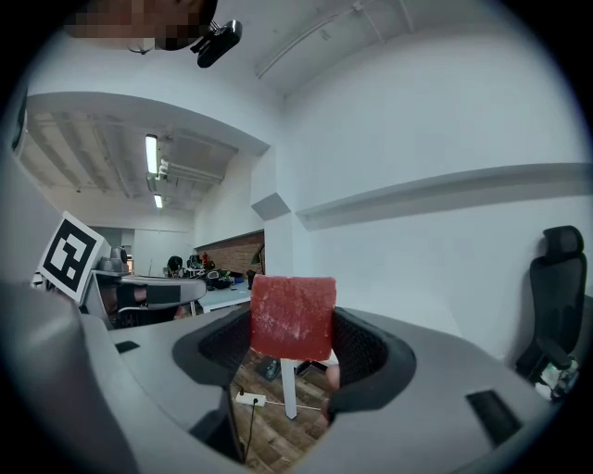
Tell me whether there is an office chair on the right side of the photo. Yes, there is a black office chair on the right.
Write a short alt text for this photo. Fisheye view of a black gripper holding a reddish block-like object in a white-walled office.
Quick one: point (187, 144) nearer the lens than the point at (293, 317)? (yes/no) No
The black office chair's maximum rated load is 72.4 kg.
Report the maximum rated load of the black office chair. The black office chair's maximum rated load is 72.4 kg.
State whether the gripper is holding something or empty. The gripper is holding something between its jaws.
